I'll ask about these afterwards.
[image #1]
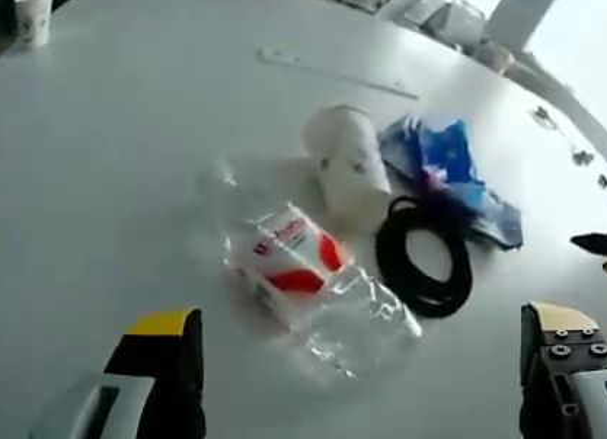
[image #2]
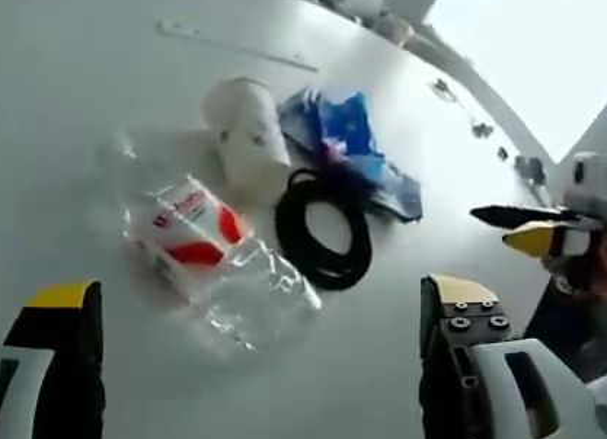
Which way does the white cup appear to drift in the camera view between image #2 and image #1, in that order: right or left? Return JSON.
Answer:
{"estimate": "right"}
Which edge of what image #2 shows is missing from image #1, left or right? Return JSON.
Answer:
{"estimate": "right"}
